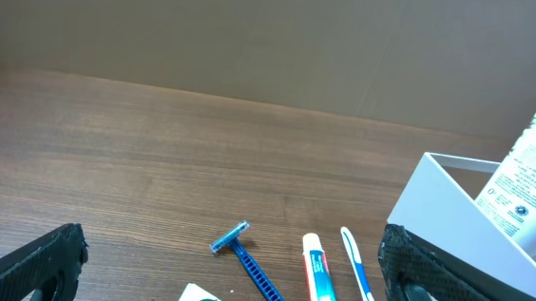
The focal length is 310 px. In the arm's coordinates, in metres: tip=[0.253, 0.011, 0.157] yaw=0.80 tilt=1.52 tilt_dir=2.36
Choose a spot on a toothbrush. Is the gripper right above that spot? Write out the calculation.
Toothbrush: at (352, 248)
Where the gripper would land: below the image
Offset right in the image ≈ 0.149 m
Offset up in the image ≈ 0.148 m
Image right, in the arm's axes = (cos(yaw), sin(yaw)) = (cos(0.80), sin(0.80)) = (0.697, 0.717)
Image up, in the arm's axes = (-sin(yaw), cos(yaw)) = (-0.717, 0.697)
Move = offset right × image right + offset up × image up = 0.149 × (0.697, 0.717) + 0.148 × (-0.717, 0.697) = (-0.002, 0.210) m
Target = tip + move = (0.253, 0.011) + (-0.002, 0.210) = (0.251, 0.221) m
Distance to move = √((-0.002)² + 0.210²) = 0.210 m
Lined up (within 0.02 m)? 0.210 ≥ 0.02, so no
